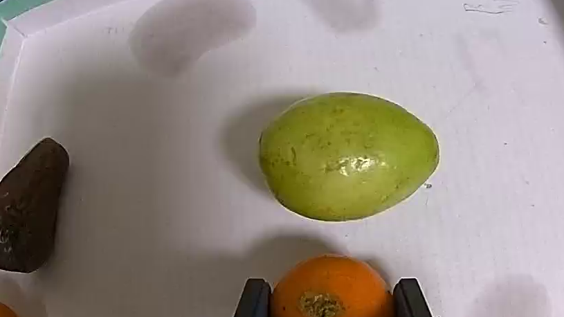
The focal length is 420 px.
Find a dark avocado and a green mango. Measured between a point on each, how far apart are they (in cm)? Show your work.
Dark avocado: at (16, 223), depth ≈ 12.5 cm
Green mango: at (338, 158), depth ≈ 11.3 cm
Difference across the image ≈ 11.9 cm
Depth difference = 12.5 - 11.3 = 1.2 cm
Total distance = √(difference across the image² + depth difference²) = √(11.9² + 1.2²) = 12.0 cm
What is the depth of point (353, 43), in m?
0.162
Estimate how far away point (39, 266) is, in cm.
13.7
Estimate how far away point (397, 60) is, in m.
0.158
